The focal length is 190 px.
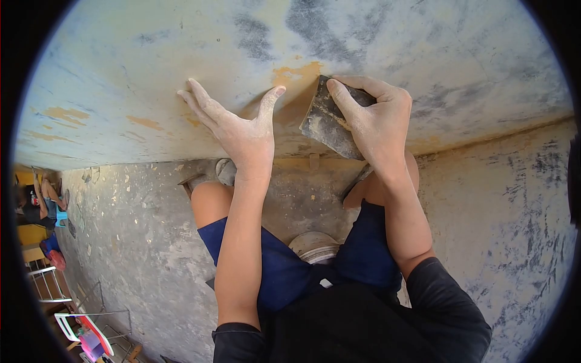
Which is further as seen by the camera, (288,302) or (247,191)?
(288,302)

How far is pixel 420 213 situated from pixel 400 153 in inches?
5.27

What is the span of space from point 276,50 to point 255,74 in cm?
5.5

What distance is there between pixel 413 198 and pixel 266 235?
0.301 meters

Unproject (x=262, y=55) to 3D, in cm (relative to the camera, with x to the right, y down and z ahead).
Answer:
(-4.0, -14.3, 17.2)

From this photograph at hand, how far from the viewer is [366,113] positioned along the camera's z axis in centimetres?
18.5

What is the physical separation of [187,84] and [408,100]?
27.9 centimetres

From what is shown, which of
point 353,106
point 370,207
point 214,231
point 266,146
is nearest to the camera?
point 353,106

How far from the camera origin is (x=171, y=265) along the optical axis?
806 millimetres

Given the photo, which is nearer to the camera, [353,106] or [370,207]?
[353,106]

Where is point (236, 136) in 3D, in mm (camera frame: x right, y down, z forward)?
(-80, -58, 226)

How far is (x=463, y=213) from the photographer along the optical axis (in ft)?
1.499

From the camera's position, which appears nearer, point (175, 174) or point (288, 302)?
point (288, 302)

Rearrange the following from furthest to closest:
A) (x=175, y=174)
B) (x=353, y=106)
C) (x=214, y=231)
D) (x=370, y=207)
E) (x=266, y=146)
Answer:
(x=175, y=174) > (x=370, y=207) > (x=214, y=231) > (x=266, y=146) > (x=353, y=106)

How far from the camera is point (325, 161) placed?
863 millimetres

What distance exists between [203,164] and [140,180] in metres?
0.466

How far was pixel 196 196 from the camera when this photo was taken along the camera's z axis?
0.327m

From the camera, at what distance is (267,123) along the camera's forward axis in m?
0.256

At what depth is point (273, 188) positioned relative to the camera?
85.9cm

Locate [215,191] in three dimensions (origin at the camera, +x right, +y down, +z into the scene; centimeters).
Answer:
(-15.6, 1.8, 33.1)

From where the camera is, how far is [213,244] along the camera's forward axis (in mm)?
319

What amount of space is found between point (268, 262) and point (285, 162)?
551 millimetres

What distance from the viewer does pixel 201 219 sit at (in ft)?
1.037
